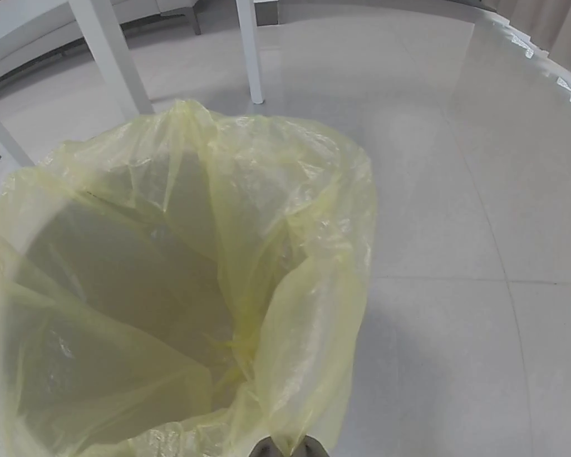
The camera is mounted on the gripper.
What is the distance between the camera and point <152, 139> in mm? 161 millimeters.
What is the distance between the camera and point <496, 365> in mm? 306 millimeters.
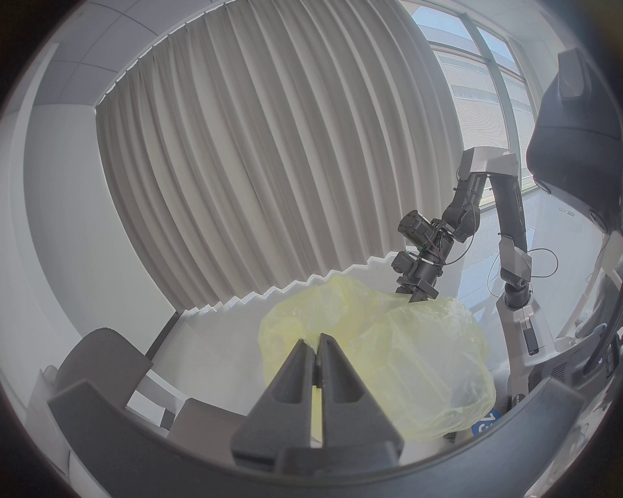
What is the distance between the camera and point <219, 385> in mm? 809 millimeters.
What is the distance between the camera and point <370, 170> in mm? 1153 millimeters.
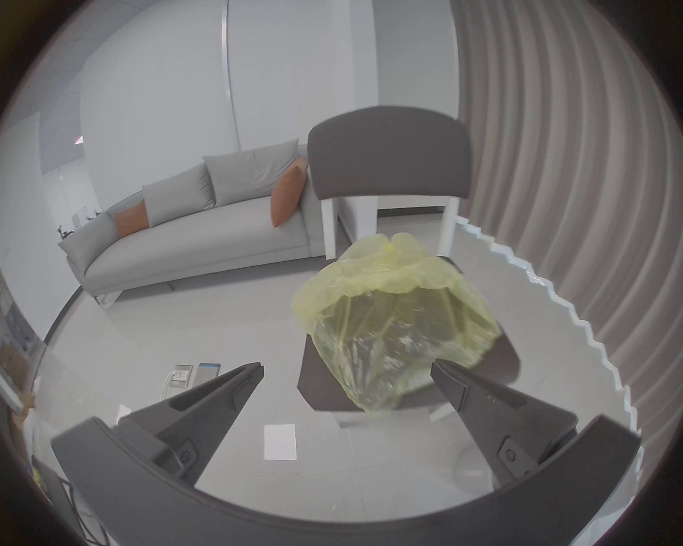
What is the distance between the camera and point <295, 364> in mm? 706 millimeters.
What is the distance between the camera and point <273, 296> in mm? 1029 millimeters.
